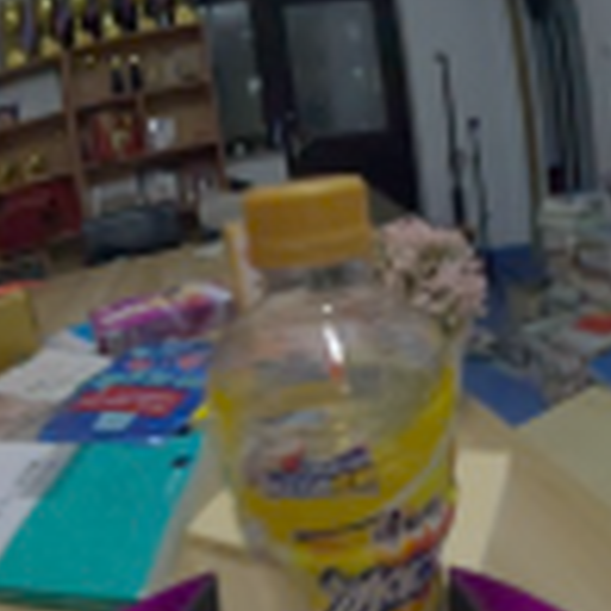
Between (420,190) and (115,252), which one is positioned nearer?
(115,252)

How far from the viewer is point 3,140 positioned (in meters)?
3.103

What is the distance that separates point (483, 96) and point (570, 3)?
1191 mm

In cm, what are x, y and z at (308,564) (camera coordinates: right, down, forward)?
(0.0, 6.8, 13.2)

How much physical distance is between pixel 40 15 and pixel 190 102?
130.8 centimetres

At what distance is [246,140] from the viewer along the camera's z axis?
12.276 ft

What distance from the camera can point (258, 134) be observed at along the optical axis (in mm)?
3758

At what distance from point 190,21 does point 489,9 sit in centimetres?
243.1

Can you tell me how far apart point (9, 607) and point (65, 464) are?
16.7 centimetres

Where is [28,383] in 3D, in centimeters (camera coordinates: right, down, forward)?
(-37.0, 9.4, 65.3)

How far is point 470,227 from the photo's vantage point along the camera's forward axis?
169.49 inches

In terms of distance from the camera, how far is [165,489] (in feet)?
1.235

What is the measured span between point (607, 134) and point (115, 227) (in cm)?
287.1

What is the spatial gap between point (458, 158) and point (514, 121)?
653 millimetres

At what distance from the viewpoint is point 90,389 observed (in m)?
0.592

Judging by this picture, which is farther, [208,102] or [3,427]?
[208,102]

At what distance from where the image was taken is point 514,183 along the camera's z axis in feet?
14.130

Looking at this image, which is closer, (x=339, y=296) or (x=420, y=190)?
(x=339, y=296)

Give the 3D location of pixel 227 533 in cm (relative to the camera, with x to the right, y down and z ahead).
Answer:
(-5.1, 14.3, 32.4)

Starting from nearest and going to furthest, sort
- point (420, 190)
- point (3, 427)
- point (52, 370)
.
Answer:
point (3, 427) → point (52, 370) → point (420, 190)

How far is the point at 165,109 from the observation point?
3.411 metres

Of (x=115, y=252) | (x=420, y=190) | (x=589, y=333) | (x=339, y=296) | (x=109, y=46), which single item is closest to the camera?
(x=339, y=296)

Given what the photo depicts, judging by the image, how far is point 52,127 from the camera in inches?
126.02
